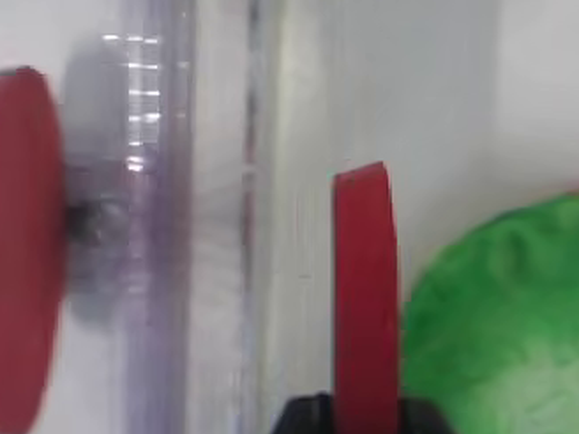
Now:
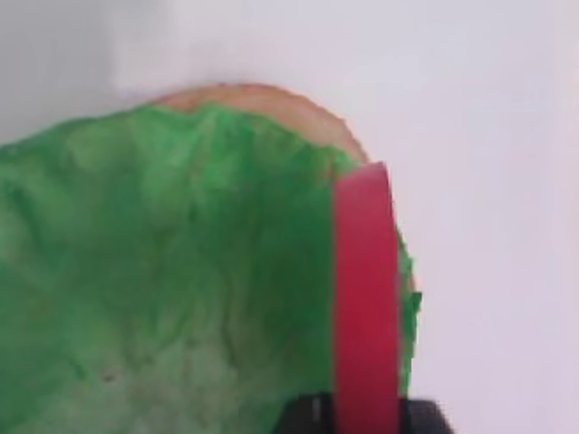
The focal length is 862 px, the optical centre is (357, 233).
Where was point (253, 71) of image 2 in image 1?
out of view
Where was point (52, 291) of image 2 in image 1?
[520, 303]
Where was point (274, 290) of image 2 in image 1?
out of view
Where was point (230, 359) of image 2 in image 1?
out of view
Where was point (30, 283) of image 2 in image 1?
[510, 295]
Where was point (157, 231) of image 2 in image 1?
out of view
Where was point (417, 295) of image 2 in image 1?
out of view
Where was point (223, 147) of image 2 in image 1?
out of view
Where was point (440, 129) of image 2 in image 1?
out of view
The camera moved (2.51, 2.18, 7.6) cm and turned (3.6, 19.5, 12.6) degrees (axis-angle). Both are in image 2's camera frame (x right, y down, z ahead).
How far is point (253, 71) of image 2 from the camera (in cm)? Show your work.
Same point in image 1: out of view, so can't triangulate
Depth by eye ≈ 19.2 cm
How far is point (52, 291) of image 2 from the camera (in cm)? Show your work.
Same point in image 1: (520, 303)
Lens distortion: small
Corrected for the turn = (520, 303) rotated by (-3.6, -19.5, -12.6) degrees = (243, 352)
Shift in x = 243 - 52 = 191 px
Pixels from centre = 243 - 357 = -114 px
Depth = (focal length × move right - pixels from centre × move ahead) / shift = (862 × 2.51 - (-114) × 7.6) / 191 = (2163.62 - (-866.4)) / 191 = 3030.02 / 191 = 15.9 cm
